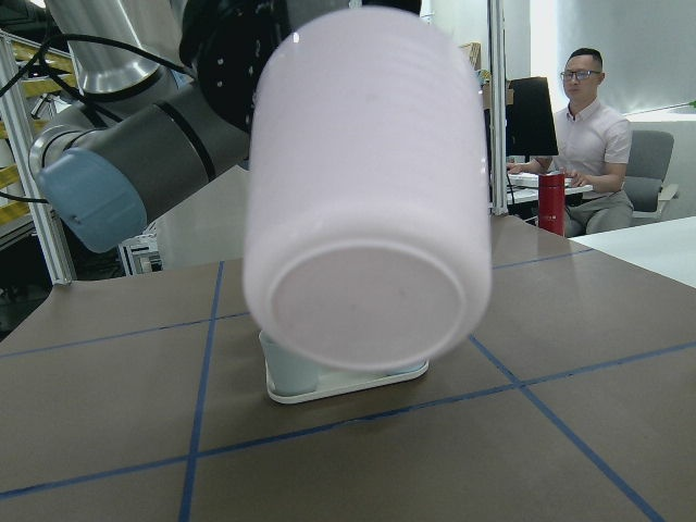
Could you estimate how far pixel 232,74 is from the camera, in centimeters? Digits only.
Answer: 30.0
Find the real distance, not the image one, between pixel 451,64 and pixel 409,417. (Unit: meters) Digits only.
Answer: 0.488
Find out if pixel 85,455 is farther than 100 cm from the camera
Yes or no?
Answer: no
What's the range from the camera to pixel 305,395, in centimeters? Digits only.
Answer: 64.2
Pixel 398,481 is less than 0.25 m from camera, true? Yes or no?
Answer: no
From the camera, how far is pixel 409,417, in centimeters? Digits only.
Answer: 58.8
